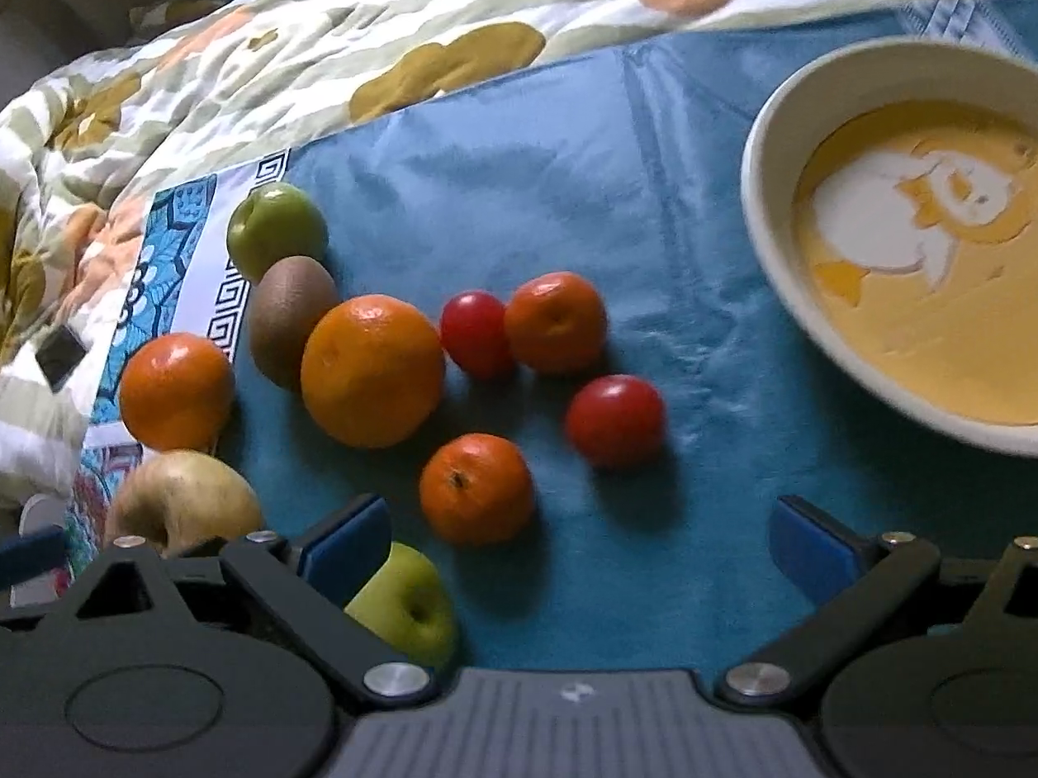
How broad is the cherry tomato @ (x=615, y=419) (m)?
0.034 meters
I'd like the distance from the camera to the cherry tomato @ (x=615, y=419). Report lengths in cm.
20.0 centimeters
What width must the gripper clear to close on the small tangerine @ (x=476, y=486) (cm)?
3.9 centimeters
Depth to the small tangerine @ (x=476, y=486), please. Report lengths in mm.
194 millimeters
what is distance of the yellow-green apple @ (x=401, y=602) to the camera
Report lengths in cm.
17.1 centimeters
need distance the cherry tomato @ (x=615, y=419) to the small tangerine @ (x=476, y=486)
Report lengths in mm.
50 millimeters
